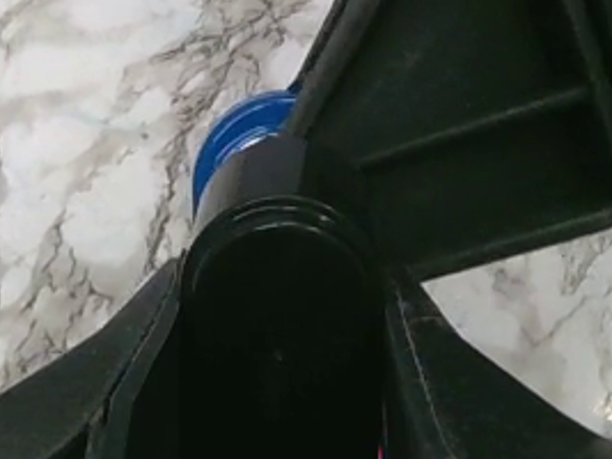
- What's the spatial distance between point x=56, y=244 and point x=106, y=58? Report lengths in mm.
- 115 mm
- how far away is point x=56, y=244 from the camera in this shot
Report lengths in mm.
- 438 mm
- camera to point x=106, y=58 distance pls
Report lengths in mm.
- 491 mm
